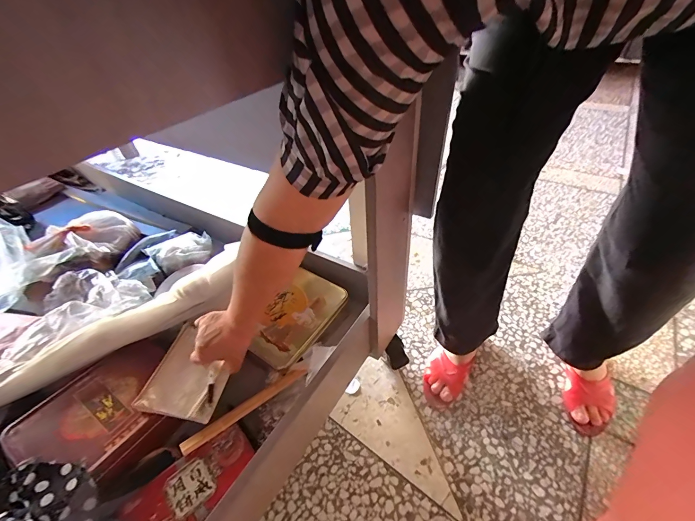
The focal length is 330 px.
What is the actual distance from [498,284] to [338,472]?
18.81 inches

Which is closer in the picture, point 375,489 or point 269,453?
point 269,453

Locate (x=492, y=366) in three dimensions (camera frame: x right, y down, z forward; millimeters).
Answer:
(349, 256, 785)

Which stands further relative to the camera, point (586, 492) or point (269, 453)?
point (586, 492)

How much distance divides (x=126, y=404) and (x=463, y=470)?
623 mm

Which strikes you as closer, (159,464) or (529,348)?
(159,464)

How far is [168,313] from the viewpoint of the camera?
66.8cm

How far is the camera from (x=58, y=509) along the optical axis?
44.3 cm

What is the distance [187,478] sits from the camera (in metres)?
0.478

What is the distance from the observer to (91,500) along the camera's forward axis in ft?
1.483

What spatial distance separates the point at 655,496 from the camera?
0.783 ft

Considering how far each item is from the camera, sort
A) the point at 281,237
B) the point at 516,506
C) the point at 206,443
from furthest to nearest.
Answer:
the point at 516,506 > the point at 206,443 > the point at 281,237

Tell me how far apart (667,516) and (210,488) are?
19.80 inches

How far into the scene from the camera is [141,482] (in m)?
0.516

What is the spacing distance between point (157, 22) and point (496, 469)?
0.793m

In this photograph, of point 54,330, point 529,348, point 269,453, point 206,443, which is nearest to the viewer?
point 269,453

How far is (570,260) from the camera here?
1039 mm

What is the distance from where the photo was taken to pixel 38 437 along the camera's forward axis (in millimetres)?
520

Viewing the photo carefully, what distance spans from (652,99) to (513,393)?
59.4 centimetres

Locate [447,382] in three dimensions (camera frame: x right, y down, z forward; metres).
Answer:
(0.222, 0.272, 0.727)

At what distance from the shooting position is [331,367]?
0.542m

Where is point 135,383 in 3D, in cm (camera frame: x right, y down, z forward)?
(-38.5, 22.4, 59.4)

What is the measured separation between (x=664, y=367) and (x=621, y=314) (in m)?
0.395
